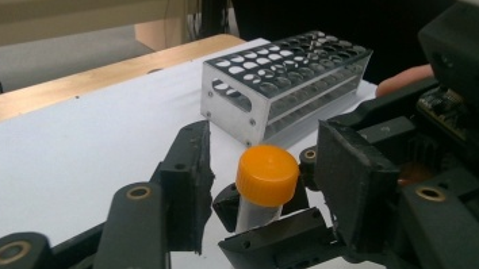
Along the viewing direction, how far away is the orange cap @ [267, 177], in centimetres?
9.6 cm.

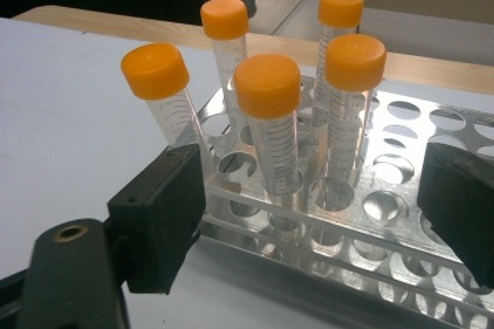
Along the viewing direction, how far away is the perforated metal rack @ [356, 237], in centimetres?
12.1 cm.

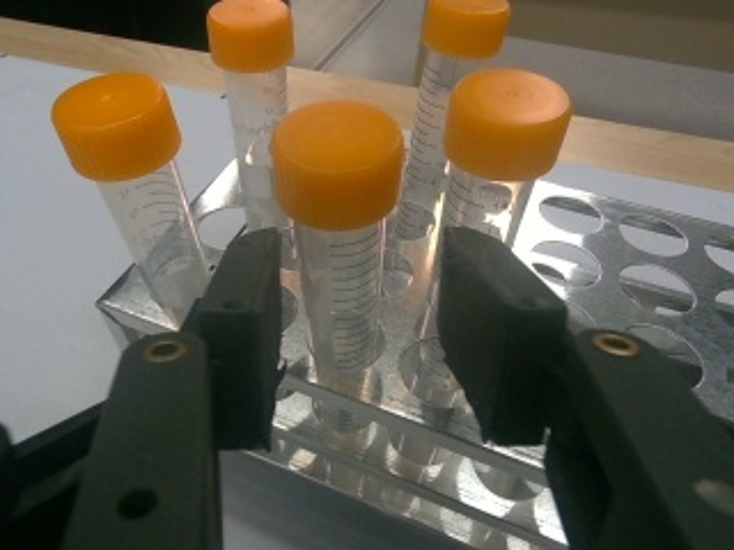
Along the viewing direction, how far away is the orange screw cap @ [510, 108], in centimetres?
8.4 cm.

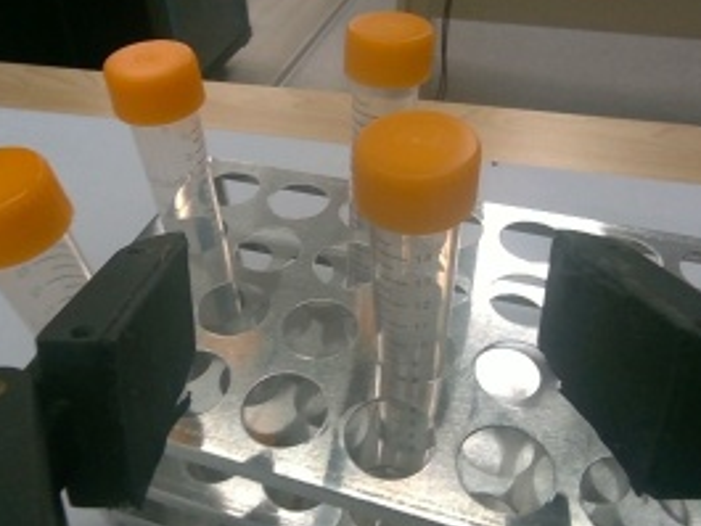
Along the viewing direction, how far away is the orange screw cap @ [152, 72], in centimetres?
12.3 cm.

